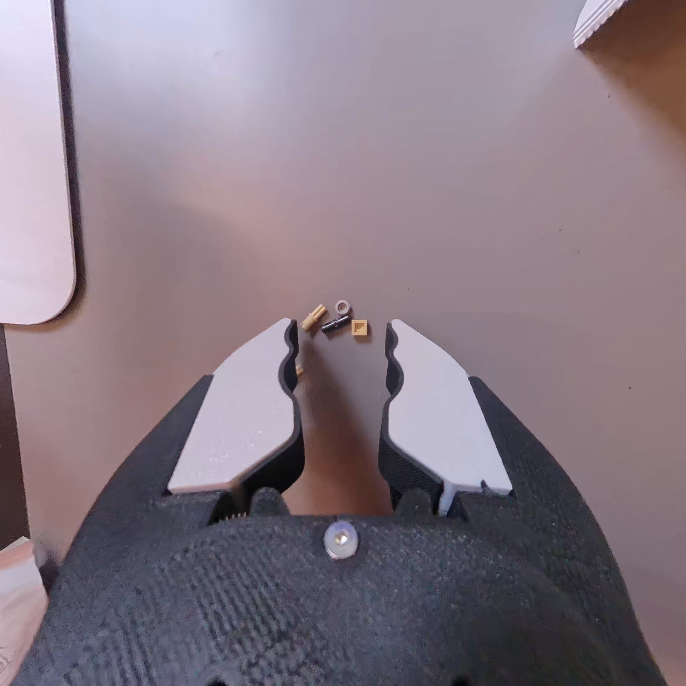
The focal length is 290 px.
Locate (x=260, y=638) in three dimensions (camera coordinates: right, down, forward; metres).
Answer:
(-0.011, 0.041, 0.040)

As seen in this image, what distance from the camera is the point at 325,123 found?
139 millimetres

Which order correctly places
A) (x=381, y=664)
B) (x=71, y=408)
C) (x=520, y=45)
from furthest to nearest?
(x=71, y=408)
(x=520, y=45)
(x=381, y=664)

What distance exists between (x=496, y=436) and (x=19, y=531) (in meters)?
0.28

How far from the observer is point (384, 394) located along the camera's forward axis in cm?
16.2

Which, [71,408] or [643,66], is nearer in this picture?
[643,66]

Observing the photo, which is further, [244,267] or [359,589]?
[244,267]

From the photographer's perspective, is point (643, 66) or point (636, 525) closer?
point (643, 66)

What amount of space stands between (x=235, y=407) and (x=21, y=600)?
21.4 centimetres

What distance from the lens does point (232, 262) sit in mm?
151

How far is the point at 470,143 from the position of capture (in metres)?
0.14

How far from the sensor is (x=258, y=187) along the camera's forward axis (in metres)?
0.14

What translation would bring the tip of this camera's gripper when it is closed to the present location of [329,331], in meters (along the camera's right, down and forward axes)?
(-0.007, 0.003, 0.009)

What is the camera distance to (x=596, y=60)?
0.431 feet

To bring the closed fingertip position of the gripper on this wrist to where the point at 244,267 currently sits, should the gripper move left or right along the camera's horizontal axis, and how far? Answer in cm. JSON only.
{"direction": "left", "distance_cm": 5.2}

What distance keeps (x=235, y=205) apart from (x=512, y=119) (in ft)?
0.46

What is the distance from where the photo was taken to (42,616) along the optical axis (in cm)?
16.6

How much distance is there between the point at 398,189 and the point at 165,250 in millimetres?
124

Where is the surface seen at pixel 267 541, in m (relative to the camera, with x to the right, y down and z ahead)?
(-0.013, 0.034, 0.049)

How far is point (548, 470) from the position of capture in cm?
6.6

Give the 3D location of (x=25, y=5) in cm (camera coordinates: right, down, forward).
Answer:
(-14.2, -15.1, 12.9)

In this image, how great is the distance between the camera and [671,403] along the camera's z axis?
158mm

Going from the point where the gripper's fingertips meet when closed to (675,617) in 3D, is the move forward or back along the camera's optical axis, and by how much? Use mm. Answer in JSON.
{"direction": "forward", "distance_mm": 36}

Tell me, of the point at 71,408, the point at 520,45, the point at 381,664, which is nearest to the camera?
the point at 381,664

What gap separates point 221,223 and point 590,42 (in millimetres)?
190

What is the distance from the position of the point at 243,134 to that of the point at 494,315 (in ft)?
0.51

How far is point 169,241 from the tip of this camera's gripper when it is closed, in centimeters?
10.0
